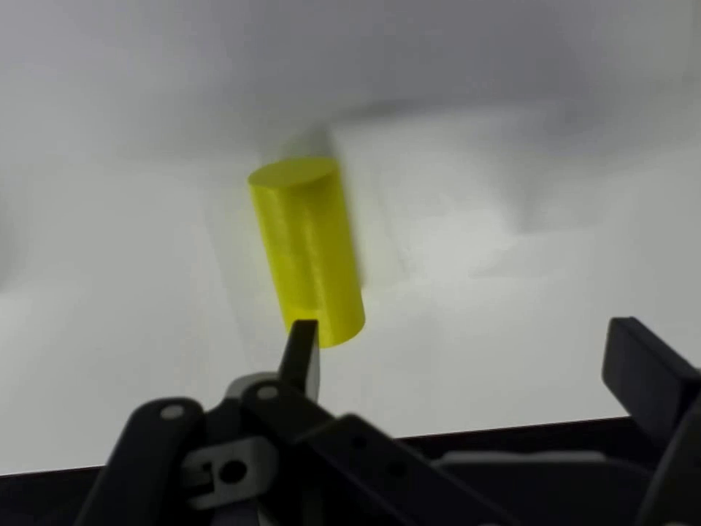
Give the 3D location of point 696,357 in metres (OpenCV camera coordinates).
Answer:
(0.148, 0.041, 0.226)

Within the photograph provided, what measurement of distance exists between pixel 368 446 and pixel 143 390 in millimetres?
174

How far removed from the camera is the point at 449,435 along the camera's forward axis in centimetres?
24.9

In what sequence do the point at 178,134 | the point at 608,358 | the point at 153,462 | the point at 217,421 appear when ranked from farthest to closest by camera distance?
the point at 178,134 → the point at 608,358 → the point at 217,421 → the point at 153,462

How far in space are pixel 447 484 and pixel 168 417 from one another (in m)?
0.06

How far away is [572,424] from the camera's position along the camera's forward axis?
245mm

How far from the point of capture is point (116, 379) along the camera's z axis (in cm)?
23.2

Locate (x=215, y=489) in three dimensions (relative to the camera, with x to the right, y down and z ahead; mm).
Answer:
(-28, 47, 112)

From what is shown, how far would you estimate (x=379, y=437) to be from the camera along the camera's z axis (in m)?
0.09

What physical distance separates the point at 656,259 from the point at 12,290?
0.25 meters

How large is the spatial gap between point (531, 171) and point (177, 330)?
15.0cm

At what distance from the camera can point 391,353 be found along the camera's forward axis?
22.8 cm

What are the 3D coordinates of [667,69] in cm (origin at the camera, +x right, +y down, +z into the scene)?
(10.1, -6.2, 16.9)

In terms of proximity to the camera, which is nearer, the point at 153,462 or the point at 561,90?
the point at 153,462

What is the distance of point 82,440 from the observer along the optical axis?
24.8 centimetres

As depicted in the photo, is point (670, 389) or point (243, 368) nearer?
point (670, 389)

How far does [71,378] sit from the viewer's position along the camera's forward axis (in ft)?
0.76

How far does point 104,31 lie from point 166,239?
0.07 meters

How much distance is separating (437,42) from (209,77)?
7.2 cm

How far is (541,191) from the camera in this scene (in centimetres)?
19.1

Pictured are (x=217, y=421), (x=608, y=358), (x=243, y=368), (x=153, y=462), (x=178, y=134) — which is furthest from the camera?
(x=243, y=368)

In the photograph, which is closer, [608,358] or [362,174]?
[608,358]

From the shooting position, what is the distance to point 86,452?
25.2cm
